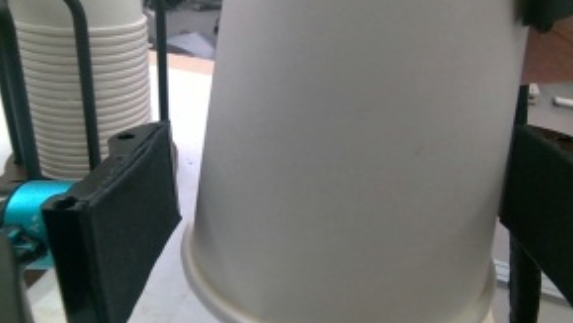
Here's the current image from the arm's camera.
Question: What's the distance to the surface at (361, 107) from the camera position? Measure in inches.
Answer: 2.8 in

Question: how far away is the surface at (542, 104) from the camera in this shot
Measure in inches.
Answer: 101.6 in

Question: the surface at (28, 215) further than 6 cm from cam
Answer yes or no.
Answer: yes

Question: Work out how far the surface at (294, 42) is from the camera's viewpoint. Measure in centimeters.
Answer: 7.4 cm

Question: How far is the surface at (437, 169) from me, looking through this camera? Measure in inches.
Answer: 2.9 in

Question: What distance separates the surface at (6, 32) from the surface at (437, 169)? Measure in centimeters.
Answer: 19.3 cm

